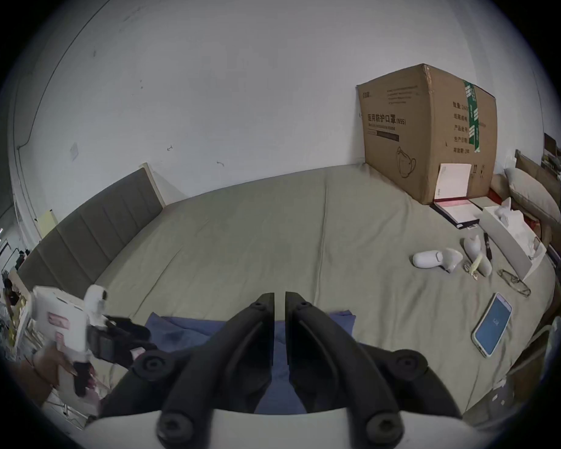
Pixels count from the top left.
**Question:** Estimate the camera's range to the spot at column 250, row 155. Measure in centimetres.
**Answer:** 100.6 cm.

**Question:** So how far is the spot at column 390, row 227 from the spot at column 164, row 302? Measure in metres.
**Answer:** 0.664 m.

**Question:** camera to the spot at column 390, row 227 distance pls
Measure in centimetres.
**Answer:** 43.6 cm.

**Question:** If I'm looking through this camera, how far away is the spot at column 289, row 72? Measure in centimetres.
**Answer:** 72.7 cm.

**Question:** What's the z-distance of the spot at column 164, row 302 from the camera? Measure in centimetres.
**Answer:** 36.6 cm.

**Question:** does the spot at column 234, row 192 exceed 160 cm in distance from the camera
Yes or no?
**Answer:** No.

